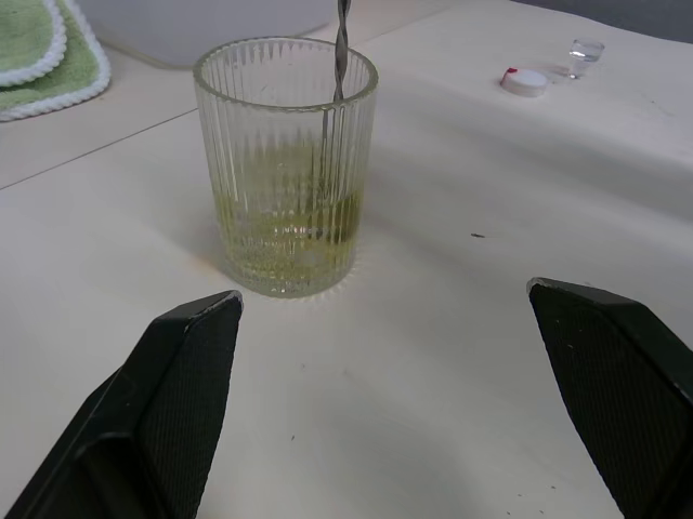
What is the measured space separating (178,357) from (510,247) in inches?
8.11

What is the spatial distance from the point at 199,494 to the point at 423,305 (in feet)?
0.470

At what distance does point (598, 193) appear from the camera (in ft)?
0.920

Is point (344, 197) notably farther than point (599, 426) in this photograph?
Yes

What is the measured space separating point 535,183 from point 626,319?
0.233 meters

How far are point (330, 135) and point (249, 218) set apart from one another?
0.052m

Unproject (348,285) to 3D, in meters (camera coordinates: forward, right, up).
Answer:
(0.208, 0.001, -0.015)

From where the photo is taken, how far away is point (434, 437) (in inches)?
6.07

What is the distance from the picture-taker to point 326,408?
0.161 m

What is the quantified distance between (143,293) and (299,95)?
4.54 inches

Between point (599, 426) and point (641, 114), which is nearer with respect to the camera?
point (599, 426)

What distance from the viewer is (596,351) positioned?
77 millimetres

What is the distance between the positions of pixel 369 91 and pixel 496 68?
0.333 metres

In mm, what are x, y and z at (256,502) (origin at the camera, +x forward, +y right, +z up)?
(136, -29, -79)

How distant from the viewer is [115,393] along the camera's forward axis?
2.43 inches

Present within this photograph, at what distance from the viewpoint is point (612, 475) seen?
0.235 ft

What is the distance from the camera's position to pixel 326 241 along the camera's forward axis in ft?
0.621

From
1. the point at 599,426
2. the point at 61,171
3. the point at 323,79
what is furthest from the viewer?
the point at 61,171

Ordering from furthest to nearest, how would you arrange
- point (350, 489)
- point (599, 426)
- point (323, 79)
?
point (323, 79)
point (350, 489)
point (599, 426)

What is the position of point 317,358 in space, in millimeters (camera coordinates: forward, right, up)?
(177, -12, -43)

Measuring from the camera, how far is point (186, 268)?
0.209m

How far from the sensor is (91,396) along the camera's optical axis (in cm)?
6.2

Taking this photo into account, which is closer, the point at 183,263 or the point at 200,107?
the point at 200,107
